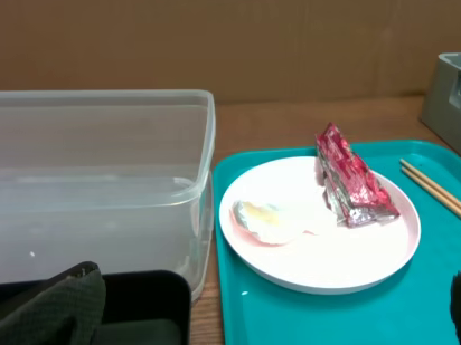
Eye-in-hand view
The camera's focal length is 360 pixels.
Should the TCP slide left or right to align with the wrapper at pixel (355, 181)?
Right.
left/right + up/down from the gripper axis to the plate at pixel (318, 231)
Right: 1.4 inches and down: 5.7 inches.
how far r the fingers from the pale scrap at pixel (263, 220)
About 8.0 inches.
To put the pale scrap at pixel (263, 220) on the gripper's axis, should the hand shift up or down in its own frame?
Down.
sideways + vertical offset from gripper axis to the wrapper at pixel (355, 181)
Right: 2.9 inches and down: 4.3 inches.
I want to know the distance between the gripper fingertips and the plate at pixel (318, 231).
About 10.0 inches.
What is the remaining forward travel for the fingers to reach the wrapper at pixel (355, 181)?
About 9.5 inches.
